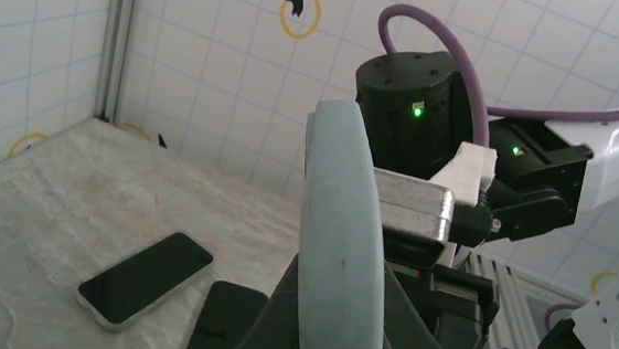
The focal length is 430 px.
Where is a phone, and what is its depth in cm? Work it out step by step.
Position in the image: (126, 291)
Edges: (91, 312), (201, 247)
Size in pixels = sqrt((201 - 91)^2 + (312 - 247)^2) = 128 px
Actual size ≈ 14.6 cm
Distance = focal length * actual size / size in pixels = 430 * 14.6 / 128 = 49.0 cm
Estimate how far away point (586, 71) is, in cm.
67.0
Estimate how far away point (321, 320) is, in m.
0.064
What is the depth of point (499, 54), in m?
0.682
